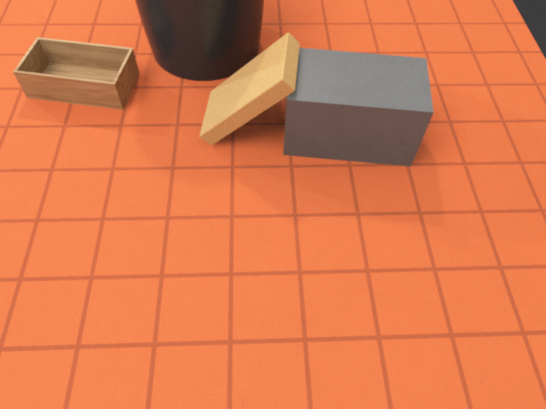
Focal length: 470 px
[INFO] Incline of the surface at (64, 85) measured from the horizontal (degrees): 90
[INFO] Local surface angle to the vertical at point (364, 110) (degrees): 0
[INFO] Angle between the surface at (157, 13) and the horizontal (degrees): 88
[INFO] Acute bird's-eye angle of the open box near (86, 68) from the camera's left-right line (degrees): 8
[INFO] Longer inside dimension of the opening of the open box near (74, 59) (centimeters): 6.3
